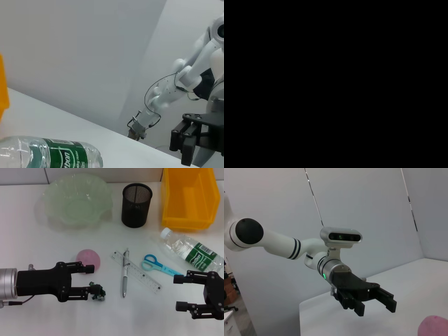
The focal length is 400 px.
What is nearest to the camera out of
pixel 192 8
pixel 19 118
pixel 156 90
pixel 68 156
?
pixel 68 156

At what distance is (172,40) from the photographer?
2.393 meters

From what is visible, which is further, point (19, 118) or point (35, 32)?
point (35, 32)

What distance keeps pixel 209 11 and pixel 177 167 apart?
5.768 ft

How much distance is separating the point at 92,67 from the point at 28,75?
0.143 meters

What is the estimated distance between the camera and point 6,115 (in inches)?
26.35

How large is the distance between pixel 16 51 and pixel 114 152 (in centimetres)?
32.9

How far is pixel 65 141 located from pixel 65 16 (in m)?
0.416

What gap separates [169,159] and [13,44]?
0.406m

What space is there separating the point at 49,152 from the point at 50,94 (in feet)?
1.426

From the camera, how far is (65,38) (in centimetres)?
84.8

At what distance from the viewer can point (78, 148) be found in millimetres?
478

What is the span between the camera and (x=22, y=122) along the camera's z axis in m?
0.664

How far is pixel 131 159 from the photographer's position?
70.0 centimetres

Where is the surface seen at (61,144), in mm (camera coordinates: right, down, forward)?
(-60, 72, 467)

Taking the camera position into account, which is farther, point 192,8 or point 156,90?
point 192,8

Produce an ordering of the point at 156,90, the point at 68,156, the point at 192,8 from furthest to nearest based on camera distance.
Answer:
the point at 192,8, the point at 156,90, the point at 68,156

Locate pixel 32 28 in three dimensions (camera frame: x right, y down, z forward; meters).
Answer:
(-0.170, -0.121, 0.847)

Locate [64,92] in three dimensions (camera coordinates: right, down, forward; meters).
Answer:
(-0.105, 0.019, 0.869)

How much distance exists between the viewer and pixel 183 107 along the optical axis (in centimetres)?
248.1

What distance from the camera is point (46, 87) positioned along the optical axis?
86.9 centimetres

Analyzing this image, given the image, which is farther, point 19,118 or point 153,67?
point 153,67

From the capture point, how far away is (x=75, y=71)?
0.860m
